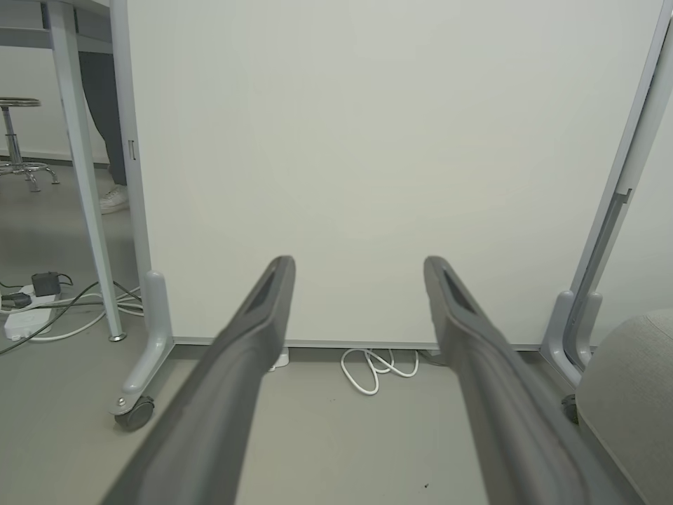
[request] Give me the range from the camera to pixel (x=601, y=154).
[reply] 66.5 cm.
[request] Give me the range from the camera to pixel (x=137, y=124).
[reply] 65.6 cm.
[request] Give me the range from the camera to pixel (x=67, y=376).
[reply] 81.6 cm.
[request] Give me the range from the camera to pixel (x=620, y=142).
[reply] 65.4 cm.
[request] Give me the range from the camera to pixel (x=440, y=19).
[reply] 57.8 cm.
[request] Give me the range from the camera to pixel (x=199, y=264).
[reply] 76.8 cm.
